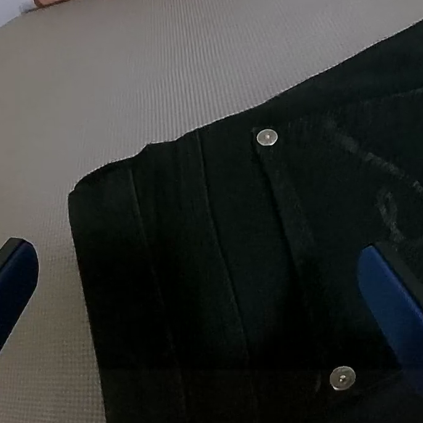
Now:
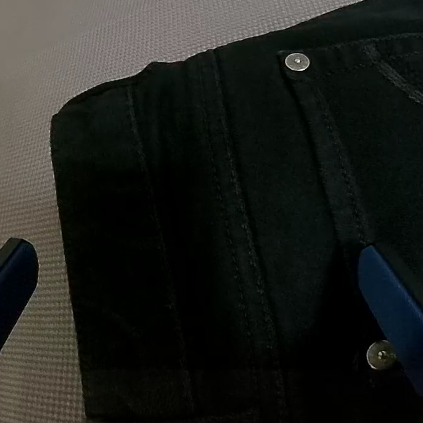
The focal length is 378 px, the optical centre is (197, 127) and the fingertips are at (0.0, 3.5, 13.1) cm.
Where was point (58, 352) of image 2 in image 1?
[84, 386]
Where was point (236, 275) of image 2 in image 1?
[219, 320]
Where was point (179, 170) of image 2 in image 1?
[171, 237]
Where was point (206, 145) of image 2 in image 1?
[191, 217]
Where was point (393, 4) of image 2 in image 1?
[354, 71]
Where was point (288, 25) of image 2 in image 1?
[264, 98]
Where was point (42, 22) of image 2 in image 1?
[50, 96]
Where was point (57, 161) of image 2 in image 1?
[75, 233]
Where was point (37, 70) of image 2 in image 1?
[50, 144]
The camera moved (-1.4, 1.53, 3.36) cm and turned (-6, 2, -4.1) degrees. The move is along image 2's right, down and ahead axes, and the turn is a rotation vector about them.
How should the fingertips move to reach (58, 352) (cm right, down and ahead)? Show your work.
Match in image 1: (84, 386)
Lens distortion: too large to triangulate
Depth by eye ≈ 14.9 cm
Right of the camera ≈ -6.6 cm
Down from the camera ≈ 10.8 cm
From the fingertips = (right, down, depth) - fingertips = (-6.6, 10.8, 14.9) - (0.0, 3.5, 13.1) = (-6.6, 7.3, 1.8) cm
Would the fingertips close on that exact spot? no
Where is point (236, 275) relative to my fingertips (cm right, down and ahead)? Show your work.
Match in image 1: (219, 320)
Lens distortion: significant, but it mostly cancels in the depth
Without the rotation = (219, 320) rotated by (6, -2, 4.1) degrees = (193, 273)
Disparity in x = 193 - 236 = -43 px
Pixels from centre = 193 - 197 = -4 px
Depth = (focal length · move right - pixels from centre · move ahead) / disparity = (378 · (-1.4) - (-4) · 3.36) / (-43) = (-529.2 - (-13.44)) / (-43) = -515.76 / (-43) = 12.0 cm
Right of the camera ≈ 1.3 cm
Down from the camera ≈ 5.0 cm
From the fingertips = (right, down, depth) - fingertips = (1.3, 5.0, 12.0) - (0.0, 3.5, 13.1) = (1.3, 1.5, -1.1) cm
Would the fingertips close on that exact spot? maybe
